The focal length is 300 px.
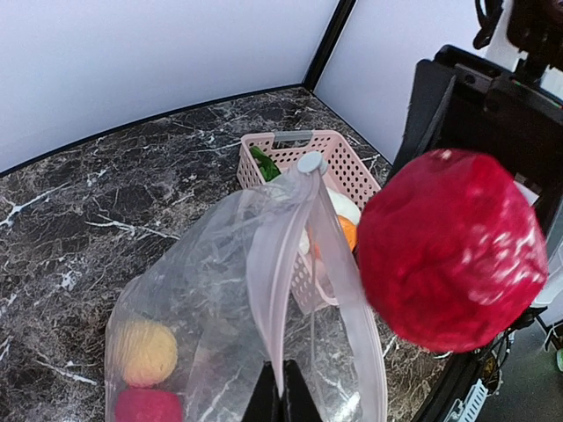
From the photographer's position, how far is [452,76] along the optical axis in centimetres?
11.4

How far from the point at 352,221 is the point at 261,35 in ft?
1.514

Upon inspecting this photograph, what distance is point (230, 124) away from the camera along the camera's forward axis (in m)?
0.608

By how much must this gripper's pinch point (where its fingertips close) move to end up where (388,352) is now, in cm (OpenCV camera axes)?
(17.5, 16.3, 31.9)

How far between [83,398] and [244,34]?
0.700 meters

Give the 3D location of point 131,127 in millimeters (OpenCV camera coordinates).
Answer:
(-274, -164, 523)

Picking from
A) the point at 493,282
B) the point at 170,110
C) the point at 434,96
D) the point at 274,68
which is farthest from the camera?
the point at 274,68

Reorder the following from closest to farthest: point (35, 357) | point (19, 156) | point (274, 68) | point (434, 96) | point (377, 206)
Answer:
point (377, 206) → point (434, 96) → point (35, 357) → point (19, 156) → point (274, 68)

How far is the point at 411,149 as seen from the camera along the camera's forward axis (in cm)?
11.5

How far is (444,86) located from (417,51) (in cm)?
64.1

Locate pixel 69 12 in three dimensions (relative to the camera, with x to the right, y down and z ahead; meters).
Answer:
(-0.302, -0.294, 0.304)

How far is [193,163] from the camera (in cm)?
51.6

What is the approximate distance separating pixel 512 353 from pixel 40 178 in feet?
3.226

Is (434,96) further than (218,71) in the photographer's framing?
No

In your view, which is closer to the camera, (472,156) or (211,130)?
(472,156)

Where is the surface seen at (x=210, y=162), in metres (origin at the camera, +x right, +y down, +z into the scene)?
(-0.113, -0.090, 0.529)

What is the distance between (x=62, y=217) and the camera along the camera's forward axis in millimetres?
378

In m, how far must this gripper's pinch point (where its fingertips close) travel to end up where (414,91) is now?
0.128

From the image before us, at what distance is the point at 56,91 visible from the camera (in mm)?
388

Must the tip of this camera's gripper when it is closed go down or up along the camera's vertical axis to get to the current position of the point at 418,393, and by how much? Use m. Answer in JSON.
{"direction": "down", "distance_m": 0.231}

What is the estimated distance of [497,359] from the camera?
444mm

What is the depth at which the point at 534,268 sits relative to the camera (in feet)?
0.211

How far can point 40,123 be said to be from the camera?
401mm

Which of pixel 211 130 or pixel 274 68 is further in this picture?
pixel 274 68

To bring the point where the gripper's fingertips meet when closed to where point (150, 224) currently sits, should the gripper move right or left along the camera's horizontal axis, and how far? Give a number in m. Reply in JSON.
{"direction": "left", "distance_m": 0.184}

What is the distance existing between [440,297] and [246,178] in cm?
42.2

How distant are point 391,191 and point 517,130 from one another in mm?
89
